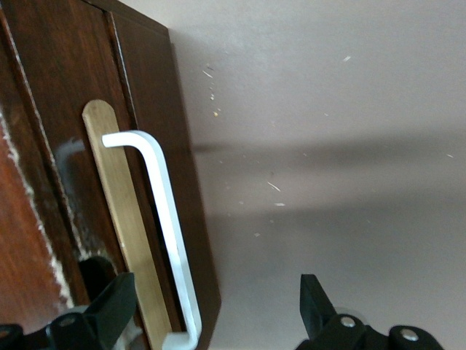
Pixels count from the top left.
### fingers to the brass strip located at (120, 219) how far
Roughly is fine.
72 millimetres

